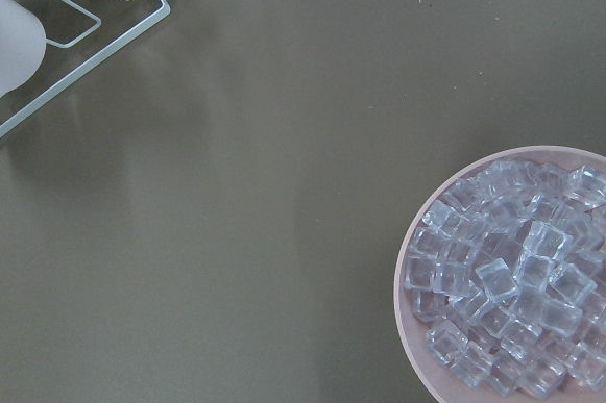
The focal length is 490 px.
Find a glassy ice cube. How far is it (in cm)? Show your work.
Location: (589, 185)
Edge pixels: (581, 201), (597, 171)
Apparent size = √((597 - 581)² + (201 - 171)²) = 34 px
True size ≈ 2.5 cm
Distance = focal length · true size / apparent size = 490 · 2.5 / 34 = 36.0 cm
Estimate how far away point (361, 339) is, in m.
0.418
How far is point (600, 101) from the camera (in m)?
0.411
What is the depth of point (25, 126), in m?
0.452
